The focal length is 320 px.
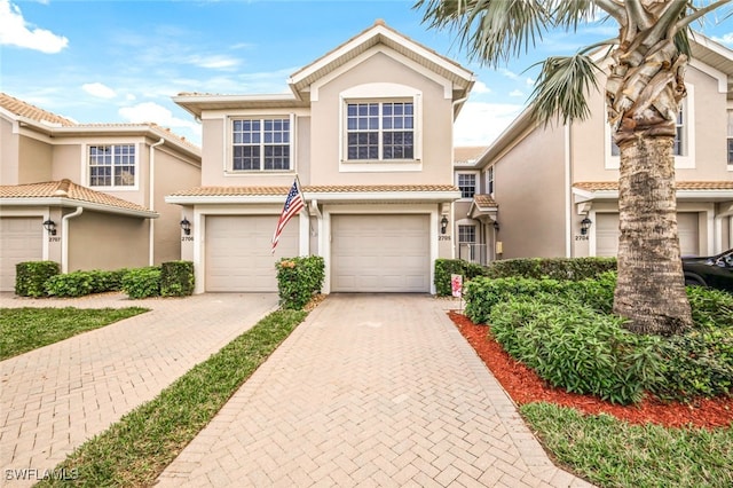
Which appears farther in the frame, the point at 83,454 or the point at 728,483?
the point at 83,454

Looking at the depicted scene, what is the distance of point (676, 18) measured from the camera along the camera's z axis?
4254 mm

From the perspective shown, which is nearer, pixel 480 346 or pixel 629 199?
pixel 629 199

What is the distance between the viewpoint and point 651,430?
292cm

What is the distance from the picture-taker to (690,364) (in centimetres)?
352

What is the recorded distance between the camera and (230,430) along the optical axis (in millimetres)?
3098

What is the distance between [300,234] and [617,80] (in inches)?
343

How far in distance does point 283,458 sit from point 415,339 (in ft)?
11.8

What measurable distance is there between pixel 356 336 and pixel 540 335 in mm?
3245

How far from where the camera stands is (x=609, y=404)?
11.3 feet

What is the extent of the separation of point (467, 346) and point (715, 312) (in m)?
3.70

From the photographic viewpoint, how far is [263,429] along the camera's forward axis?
10.2ft

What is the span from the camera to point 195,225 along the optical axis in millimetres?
10867

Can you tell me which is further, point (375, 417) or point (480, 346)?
point (480, 346)

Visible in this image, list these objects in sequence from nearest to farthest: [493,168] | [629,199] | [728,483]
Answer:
[728,483], [629,199], [493,168]

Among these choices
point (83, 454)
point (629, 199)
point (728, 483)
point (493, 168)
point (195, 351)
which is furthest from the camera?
point (493, 168)

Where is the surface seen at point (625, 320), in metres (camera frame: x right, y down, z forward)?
(3.52, 1.03, 4.31)

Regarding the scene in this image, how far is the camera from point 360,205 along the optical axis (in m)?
10.4

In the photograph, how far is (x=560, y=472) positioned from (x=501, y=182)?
1521 centimetres

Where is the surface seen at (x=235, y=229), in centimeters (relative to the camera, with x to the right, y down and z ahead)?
(-457, -50, 1108)

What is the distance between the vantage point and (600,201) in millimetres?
9906

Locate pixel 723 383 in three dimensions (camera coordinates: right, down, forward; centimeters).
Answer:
(388, 151, 346)

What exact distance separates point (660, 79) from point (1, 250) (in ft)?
59.7
